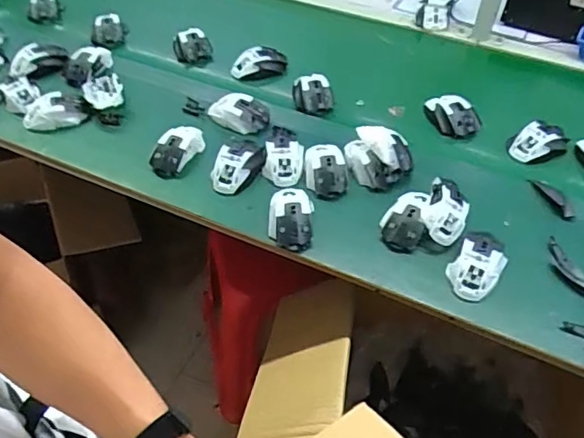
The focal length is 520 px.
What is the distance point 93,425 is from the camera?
1.335ft

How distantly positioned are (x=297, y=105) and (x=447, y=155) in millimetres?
296

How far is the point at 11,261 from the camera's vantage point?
38.5cm

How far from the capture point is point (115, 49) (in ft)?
3.651

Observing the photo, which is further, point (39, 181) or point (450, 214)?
point (39, 181)

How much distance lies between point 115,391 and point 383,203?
0.544 meters

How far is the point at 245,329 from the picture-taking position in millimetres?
1110

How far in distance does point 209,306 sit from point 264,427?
690mm

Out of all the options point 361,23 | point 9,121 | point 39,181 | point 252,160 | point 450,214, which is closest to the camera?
point 450,214

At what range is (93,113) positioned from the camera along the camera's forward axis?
3.178 feet

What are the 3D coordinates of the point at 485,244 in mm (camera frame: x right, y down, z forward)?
(277, 37, 752)

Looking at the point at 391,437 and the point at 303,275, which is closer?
the point at 391,437

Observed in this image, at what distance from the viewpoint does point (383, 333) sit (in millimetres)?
986

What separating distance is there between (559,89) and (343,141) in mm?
626

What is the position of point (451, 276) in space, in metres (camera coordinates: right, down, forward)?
(0.228, 0.082, 0.747)

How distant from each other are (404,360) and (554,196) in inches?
16.01

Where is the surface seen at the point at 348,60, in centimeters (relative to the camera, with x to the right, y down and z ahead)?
(15.1, -42.5, 140.7)

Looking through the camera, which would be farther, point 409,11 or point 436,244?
point 409,11

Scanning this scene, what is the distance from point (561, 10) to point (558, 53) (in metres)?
0.111

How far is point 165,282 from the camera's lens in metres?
1.834

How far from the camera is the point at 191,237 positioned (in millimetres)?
1812

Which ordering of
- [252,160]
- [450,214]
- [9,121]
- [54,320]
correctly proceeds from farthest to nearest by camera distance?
[9,121]
[252,160]
[450,214]
[54,320]

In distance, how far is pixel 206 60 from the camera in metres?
1.099
